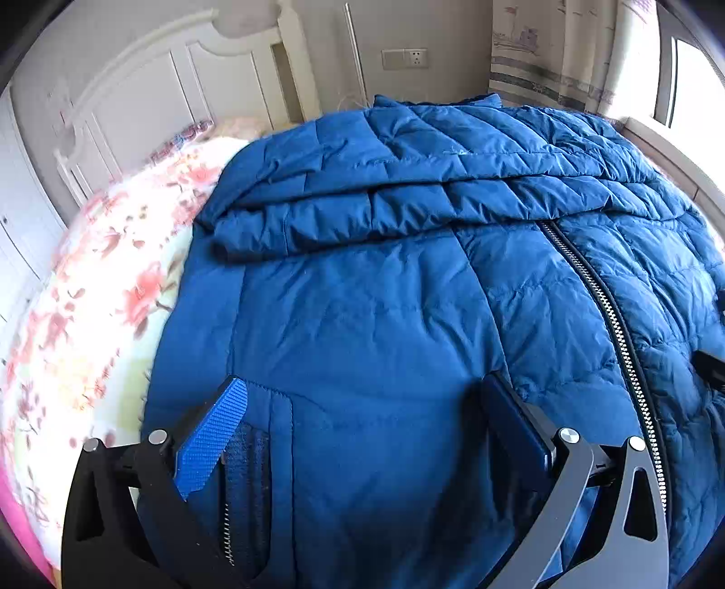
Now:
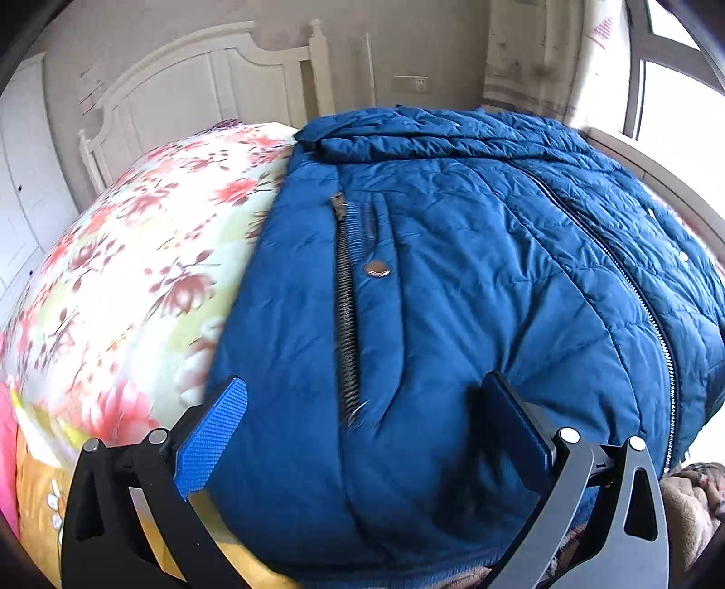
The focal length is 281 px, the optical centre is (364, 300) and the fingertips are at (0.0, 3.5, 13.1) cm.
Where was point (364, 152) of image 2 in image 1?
[283, 244]
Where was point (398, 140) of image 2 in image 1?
[345, 206]
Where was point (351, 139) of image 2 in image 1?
[263, 215]
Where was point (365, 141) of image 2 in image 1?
[283, 222]
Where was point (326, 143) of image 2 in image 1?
[221, 233]
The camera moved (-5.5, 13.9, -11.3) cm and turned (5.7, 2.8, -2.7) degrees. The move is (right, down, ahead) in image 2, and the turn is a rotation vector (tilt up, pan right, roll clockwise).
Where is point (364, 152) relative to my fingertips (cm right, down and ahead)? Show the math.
Same point in image 1: (283, 244)
Lens distortion: too large to triangulate
Estimated depth: about 27.1 cm
Right of the camera: about 0.0 cm
Down from the camera: about -15.8 cm
From the fingertips = (right, down, depth) - fingertips = (0.0, -15.8, 27.1) - (0.0, 3.5, 13.1) = (0.0, -19.3, 14.0) cm
Between the fingers? no
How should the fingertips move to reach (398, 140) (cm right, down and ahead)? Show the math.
Same point in image 1: (345, 206)
Lens distortion: too large to triangulate
Estimated depth: about 27.4 cm
Right of the camera: about 3.8 cm
Down from the camera: about -17.8 cm
From the fingertips = (right, down, depth) - fingertips = (3.8, -17.8, 27.4) - (0.0, 3.5, 13.1) = (3.8, -21.3, 14.3) cm
Between the fingers? no
